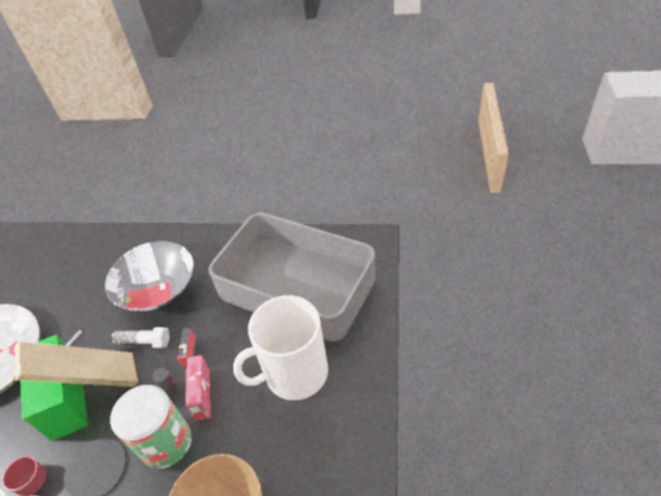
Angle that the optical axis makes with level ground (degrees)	48
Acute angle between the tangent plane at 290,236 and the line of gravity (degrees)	0
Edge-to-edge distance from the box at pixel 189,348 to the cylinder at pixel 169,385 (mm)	24
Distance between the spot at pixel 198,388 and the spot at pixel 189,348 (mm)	88
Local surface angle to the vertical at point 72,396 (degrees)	0
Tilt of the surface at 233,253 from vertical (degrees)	0
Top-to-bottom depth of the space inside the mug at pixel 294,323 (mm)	121
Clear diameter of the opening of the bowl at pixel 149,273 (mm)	152
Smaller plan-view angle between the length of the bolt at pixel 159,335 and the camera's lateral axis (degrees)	4
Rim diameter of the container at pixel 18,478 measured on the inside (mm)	43
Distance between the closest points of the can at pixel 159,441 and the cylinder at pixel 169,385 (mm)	37
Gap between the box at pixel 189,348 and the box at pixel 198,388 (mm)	9
